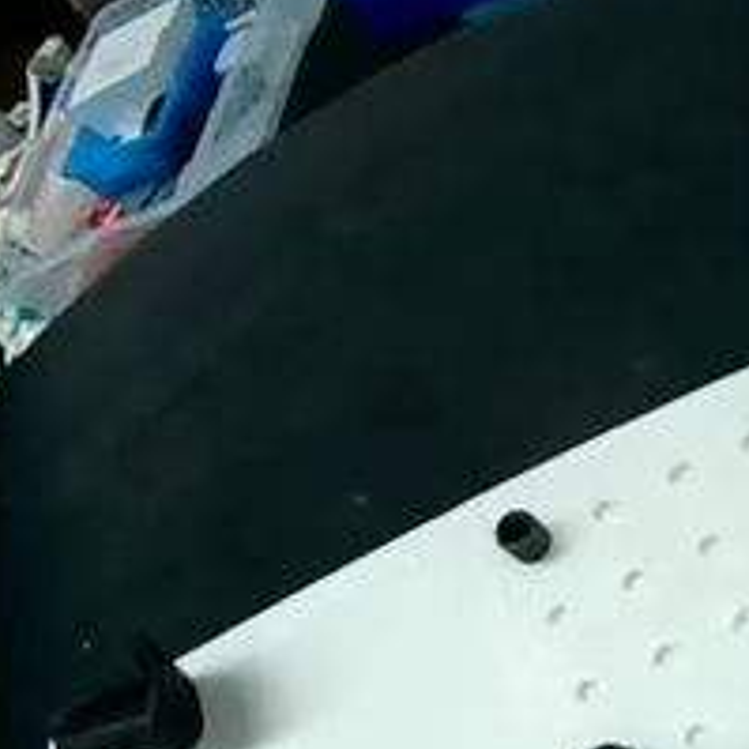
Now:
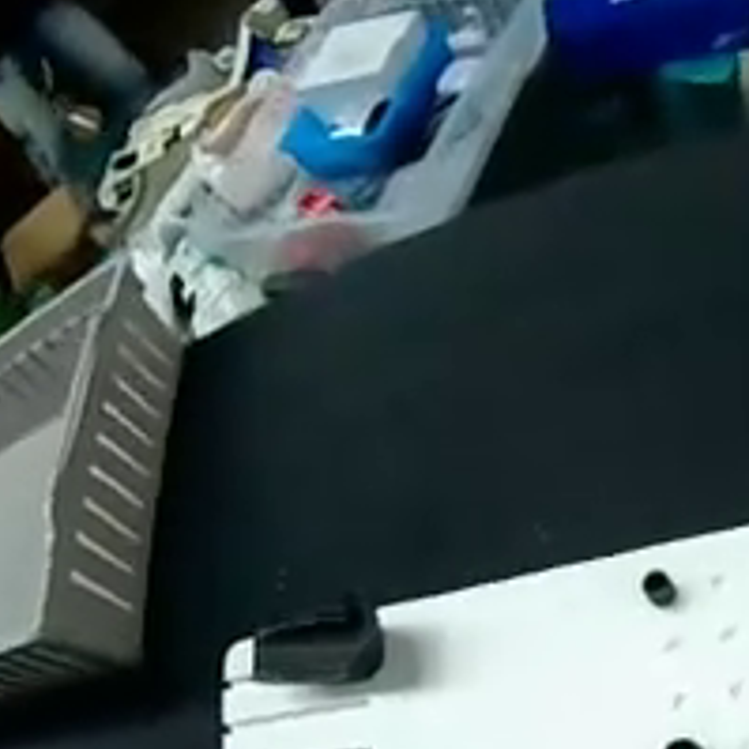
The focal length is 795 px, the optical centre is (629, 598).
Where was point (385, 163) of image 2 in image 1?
[173, 162]
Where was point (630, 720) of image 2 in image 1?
[524, 731]
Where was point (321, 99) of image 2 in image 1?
[97, 112]
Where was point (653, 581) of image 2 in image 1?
[513, 528]
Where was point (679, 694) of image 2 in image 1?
[583, 680]
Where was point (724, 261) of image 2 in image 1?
[538, 122]
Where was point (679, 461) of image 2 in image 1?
[523, 365]
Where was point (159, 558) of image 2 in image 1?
out of view
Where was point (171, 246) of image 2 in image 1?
out of view
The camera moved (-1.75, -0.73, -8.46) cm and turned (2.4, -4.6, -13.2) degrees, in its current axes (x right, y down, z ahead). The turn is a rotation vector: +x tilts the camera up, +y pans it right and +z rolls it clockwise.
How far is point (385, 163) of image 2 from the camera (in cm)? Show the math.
Same point in image 1: (173, 162)
Lens distortion: too large to triangulate
Estimated depth ≈ 60.5 cm
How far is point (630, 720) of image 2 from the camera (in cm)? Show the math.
Same point in image 1: (524, 731)
Lens distortion: small
With the camera's turn undone = (524, 731) rotated by (-2.4, 4.6, 13.2) degrees = (556, 744)
Parallax in x = 556 - 630 = -74 px
Pixels from centre = 556 - 629 = -73 px
Depth = (focal length · move right - pixels from centre · move ahead) / parallax = (795 · (-1.75) - (-73) · (-8.46)) / (-74) = (-1391.25 - 617.58) / (-74) = -2008.83 / (-74) = 27.1 cm
